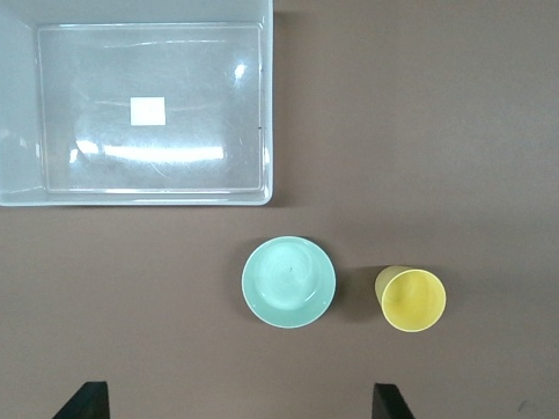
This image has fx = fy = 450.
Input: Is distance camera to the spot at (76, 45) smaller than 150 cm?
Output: yes
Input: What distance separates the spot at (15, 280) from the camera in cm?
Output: 60.6 cm
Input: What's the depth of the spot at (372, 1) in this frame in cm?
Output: 59.2 cm
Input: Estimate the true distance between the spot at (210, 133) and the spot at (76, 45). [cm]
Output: 20.6 cm
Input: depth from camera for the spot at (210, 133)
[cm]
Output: 59.9 cm
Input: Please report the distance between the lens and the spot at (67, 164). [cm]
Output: 60.0 cm
